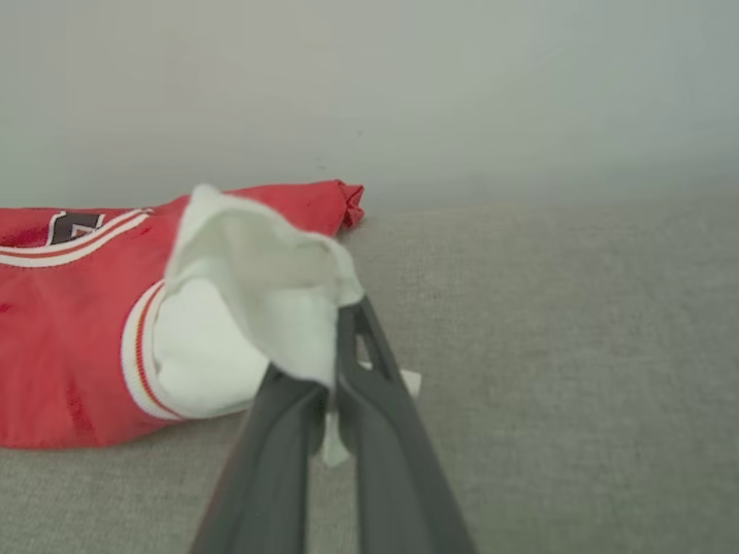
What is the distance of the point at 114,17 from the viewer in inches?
13.08

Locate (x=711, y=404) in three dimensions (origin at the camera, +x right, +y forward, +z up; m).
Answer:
(0.113, 0.173, -0.042)

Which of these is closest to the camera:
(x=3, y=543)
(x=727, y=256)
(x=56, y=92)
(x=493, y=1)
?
(x=3, y=543)

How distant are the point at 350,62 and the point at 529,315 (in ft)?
0.763

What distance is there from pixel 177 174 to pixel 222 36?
0.437 feet

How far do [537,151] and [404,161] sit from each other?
0.102 meters

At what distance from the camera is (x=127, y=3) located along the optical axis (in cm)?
32.5

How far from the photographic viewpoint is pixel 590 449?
0.168m

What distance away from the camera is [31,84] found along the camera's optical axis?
368mm

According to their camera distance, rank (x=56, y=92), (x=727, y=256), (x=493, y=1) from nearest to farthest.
(x=727, y=256) < (x=493, y=1) < (x=56, y=92)

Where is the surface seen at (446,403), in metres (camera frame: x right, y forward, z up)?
(0.028, 0.186, -0.046)

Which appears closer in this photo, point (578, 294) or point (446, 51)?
point (578, 294)

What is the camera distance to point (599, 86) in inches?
14.13

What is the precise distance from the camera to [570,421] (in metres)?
0.175

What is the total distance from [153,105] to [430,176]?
229 mm

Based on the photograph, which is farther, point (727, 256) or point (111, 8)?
point (111, 8)

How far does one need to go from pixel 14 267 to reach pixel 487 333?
0.230m

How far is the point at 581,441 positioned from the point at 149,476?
153 millimetres

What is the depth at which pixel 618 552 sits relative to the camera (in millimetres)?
146

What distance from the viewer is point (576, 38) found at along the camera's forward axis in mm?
336

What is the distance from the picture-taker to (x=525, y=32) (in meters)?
0.334

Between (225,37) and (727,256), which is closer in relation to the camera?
(727,256)

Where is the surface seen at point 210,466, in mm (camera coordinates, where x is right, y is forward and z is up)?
(-58, 179, -70)
